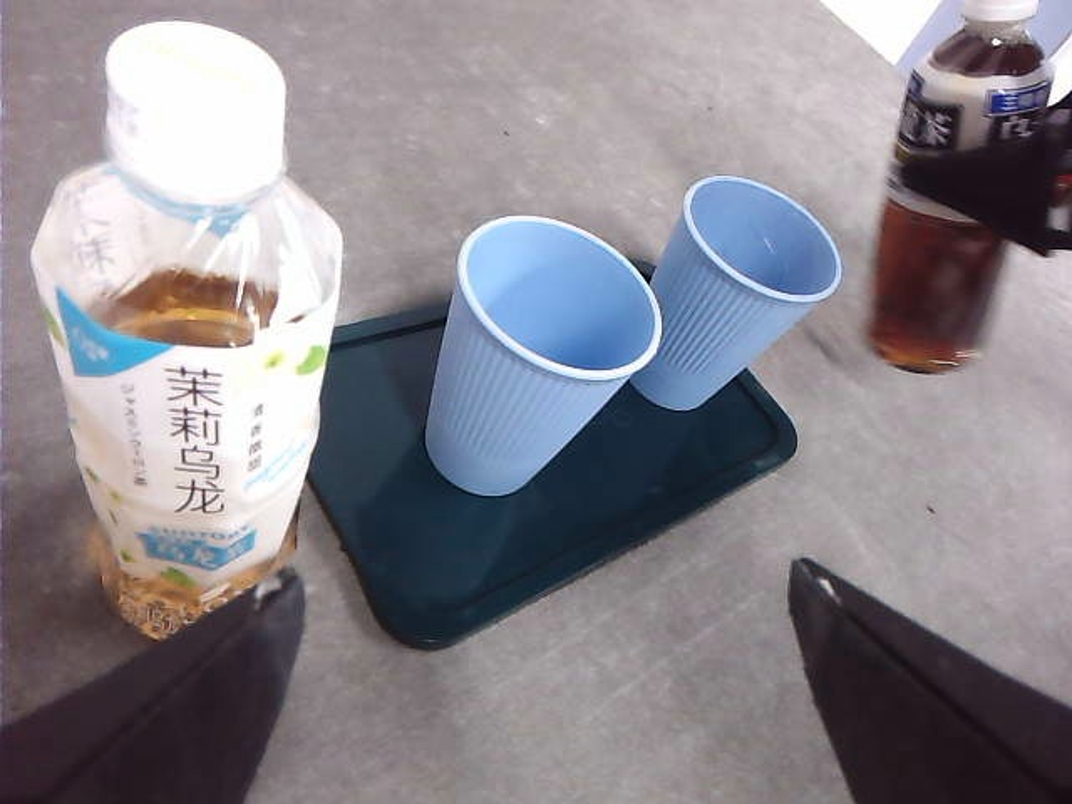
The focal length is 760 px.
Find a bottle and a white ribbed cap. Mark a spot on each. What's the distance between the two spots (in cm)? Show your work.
Bottle: at (185, 260), depth ≈ 15.0 cm
White ribbed cap: at (195, 92), depth ≈ 13.4 cm
Difference across the image ≈ 2.8 cm
Depth difference = 15.0 − 13.4 = 1.6 cm
Distance = √(difference across the image² + depth difference²) = √(2.8² + 1.6²) = 3.2 cm
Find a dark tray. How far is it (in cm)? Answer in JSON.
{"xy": [448, 560], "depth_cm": 32.8}
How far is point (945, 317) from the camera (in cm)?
42.0
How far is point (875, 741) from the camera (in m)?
0.095
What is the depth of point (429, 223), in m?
0.459
